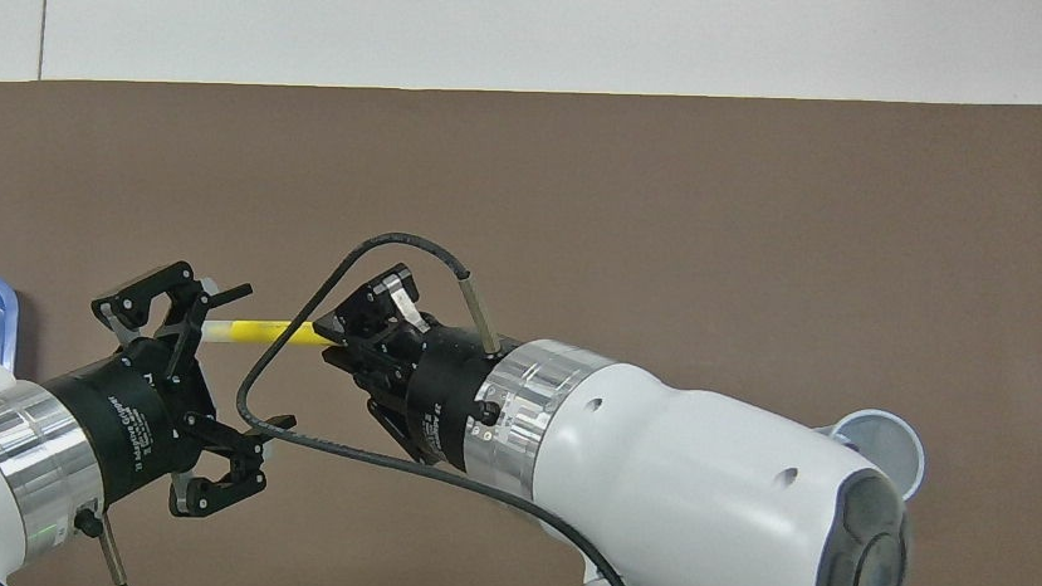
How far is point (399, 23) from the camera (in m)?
0.942
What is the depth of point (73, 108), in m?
0.925
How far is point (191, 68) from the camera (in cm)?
93.2
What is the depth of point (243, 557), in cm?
85.6
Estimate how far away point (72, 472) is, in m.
0.430
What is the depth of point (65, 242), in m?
0.899
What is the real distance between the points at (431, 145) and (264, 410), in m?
0.338
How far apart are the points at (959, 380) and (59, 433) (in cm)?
88.4
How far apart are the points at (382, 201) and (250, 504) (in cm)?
34.9
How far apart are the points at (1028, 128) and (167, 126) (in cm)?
93.1
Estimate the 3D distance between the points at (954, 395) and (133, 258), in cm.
86.4
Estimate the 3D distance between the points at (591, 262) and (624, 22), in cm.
27.7
